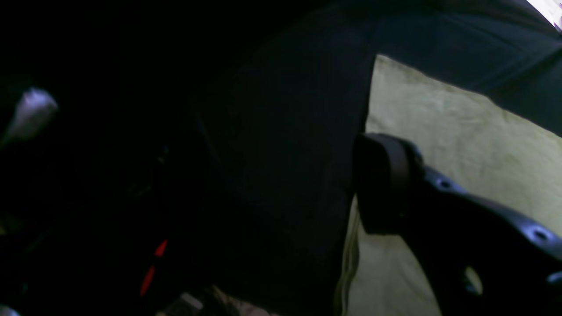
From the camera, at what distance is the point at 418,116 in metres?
0.310

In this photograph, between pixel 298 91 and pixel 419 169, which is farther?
pixel 298 91

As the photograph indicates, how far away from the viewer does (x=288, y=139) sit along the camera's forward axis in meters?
0.266

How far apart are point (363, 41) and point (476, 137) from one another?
20.0cm

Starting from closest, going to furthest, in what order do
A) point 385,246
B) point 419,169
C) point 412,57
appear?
point 419,169
point 385,246
point 412,57

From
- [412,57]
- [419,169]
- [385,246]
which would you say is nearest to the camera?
[419,169]

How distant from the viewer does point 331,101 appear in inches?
11.52

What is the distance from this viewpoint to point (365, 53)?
0.327 m

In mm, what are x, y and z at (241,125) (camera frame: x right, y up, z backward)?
(-48, 39, -261)

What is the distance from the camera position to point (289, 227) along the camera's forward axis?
0.236 meters

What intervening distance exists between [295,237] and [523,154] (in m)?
0.344

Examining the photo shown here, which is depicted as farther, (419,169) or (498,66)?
(498,66)

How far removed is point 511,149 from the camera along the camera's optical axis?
0.323 meters

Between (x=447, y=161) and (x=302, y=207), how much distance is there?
0.641 ft

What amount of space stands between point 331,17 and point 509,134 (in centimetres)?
30.1

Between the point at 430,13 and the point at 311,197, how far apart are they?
0.370 m

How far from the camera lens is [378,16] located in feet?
1.166

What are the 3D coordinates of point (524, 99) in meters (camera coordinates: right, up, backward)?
(0.369, 0.094, -0.361)

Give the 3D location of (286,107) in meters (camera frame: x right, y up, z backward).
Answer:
(0.001, 0.062, -0.278)

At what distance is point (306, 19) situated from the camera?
328mm

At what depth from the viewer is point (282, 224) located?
0.236 meters

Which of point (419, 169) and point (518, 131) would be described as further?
point (518, 131)

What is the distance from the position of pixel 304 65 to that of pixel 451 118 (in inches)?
8.26
